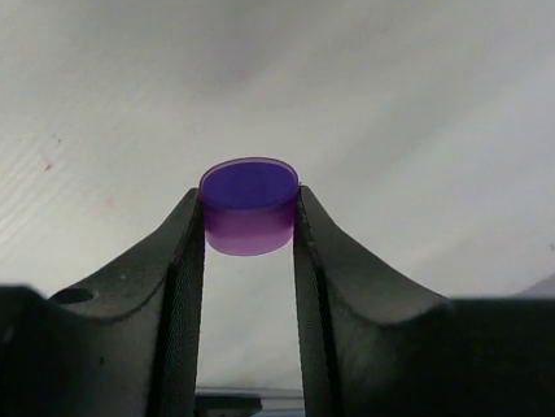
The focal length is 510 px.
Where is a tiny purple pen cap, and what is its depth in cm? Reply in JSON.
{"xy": [247, 194], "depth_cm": 13.0}
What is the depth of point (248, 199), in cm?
12.9
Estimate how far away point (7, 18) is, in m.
0.131
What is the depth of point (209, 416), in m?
0.413
